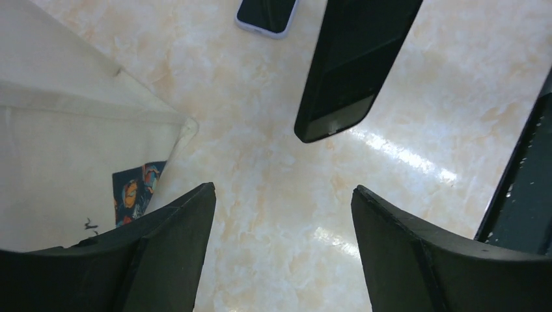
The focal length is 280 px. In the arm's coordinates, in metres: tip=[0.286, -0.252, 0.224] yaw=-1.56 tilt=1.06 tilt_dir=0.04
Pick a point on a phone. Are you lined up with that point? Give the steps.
Phone: at (263, 15)
Going straight down, the gripper lands at: (290, 203)
Gap right in the picture ~ -0.035 m
Gap up in the picture ~ 0.250 m
Picture right, in the arm's axes = (cos(yaw), sin(yaw)) = (cos(-1.56), sin(-1.56)) = (0.011, -1.000)
Picture up, in the arm's axes = (-sin(yaw), cos(yaw)) = (1.000, 0.011)
Move = gap right * picture right + gap up * picture up = -0.035 * (0.011, -1.000) + 0.250 * (1.000, 0.011) = (0.250, 0.038) m
Goal = tip + move = (0.286, -0.252) + (0.250, 0.038) = (0.536, -0.214) m
Length of the move = sqrt(0.250**2 + 0.038**2) = 0.253 m
Lined up (within 0.02 m)? 0.253 >= 0.02, so no
